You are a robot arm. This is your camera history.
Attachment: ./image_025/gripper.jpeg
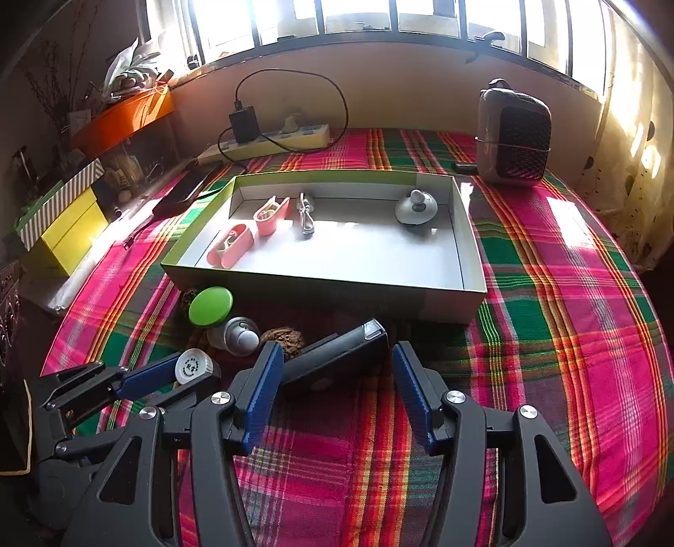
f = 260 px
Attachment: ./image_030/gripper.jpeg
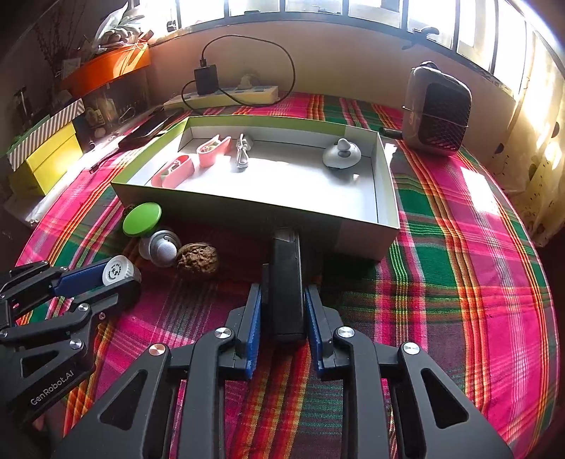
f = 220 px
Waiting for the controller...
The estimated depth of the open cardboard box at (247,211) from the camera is 14 centimeters.
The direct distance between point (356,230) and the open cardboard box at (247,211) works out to 7 centimeters.
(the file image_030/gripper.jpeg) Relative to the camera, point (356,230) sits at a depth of 13 centimeters.
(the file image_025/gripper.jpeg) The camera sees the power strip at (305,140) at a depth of 39 centimeters.
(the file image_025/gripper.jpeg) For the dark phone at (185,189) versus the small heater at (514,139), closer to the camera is the small heater.
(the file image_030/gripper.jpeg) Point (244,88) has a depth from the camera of 38 centimeters.
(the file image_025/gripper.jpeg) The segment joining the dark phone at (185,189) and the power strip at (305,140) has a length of 21 centimeters.
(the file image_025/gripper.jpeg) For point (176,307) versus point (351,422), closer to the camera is point (351,422).
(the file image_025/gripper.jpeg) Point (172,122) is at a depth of 45 centimeters.
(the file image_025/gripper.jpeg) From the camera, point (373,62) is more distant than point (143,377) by 24 centimeters.
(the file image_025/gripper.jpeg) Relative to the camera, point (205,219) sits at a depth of 23 centimeters.
